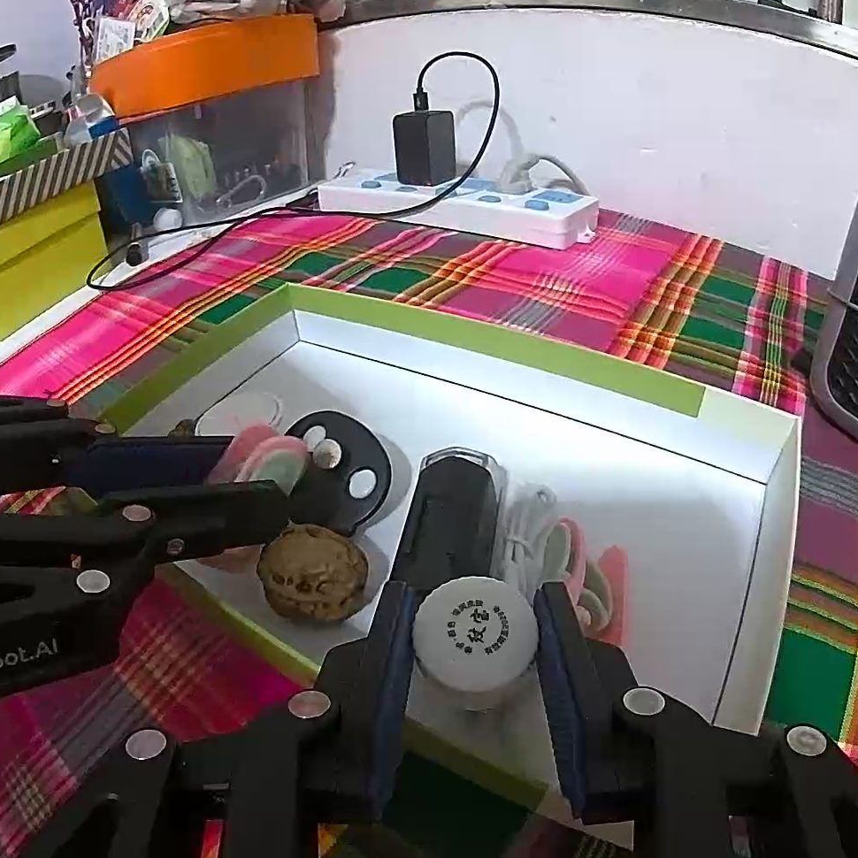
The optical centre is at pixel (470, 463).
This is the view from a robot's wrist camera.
> Provide the 3D position vector of the black charger in the camera's frame, axes x right, y down, z forward, in centimetres.
[-3.7, -26.4, 40.0]
> Relative to the camera, where is the walnut? Axes are x right, y down, z forward; units are centimetres.
[-4.2, 2.9, 14.2]
> Assuming the axes x right, y down, z forward, what is the location of the black key fob in centimetres relative to the camera?
[-4.3, 0.2, 18.0]
> pos of the small white jar relative to cam, x right, y down, z forward, in centimetres
[0.1, 3.6, 10.9]
